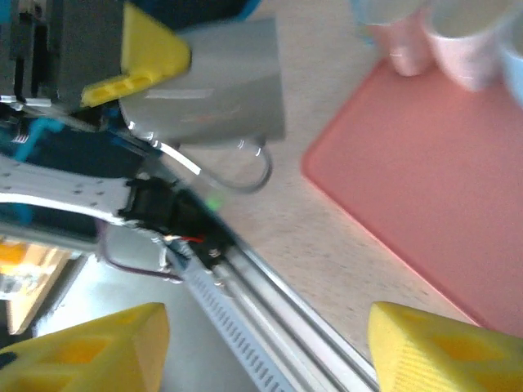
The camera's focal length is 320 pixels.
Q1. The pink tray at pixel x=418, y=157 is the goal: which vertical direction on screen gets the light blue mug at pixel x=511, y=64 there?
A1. Down.

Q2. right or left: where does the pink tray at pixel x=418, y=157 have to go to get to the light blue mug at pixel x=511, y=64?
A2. Right.

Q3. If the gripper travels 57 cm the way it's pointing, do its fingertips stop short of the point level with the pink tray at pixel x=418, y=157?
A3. No.

